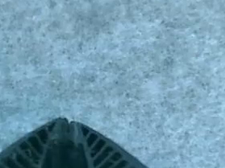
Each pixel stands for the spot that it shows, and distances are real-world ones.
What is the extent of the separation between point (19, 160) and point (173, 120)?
0.196 feet

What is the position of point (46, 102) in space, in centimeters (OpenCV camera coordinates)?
(-2.5, 0.7, 13.6)

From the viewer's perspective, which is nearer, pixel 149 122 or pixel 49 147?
pixel 49 147

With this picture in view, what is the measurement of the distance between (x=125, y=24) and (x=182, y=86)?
0.03 metres

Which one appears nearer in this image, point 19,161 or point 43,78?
point 19,161

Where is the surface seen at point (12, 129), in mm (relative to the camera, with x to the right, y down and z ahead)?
(-37, 17, 134)

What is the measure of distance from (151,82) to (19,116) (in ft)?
0.17

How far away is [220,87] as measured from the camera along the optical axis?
138 millimetres

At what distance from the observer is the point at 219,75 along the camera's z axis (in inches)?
5.43

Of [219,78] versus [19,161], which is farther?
[219,78]

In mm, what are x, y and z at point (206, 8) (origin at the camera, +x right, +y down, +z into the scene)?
(36, -29, 140)

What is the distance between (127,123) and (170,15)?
0.04 meters

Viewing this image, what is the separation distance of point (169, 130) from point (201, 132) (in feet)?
0.04

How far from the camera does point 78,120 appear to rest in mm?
136

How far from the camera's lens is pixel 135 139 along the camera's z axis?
0.14 m

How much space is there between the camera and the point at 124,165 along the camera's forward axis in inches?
4.08

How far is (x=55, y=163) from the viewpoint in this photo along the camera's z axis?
0.368 ft

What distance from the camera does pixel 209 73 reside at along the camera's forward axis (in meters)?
0.14

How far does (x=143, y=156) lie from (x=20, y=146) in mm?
48

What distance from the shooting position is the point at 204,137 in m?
0.14

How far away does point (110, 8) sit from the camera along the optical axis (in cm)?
13.9
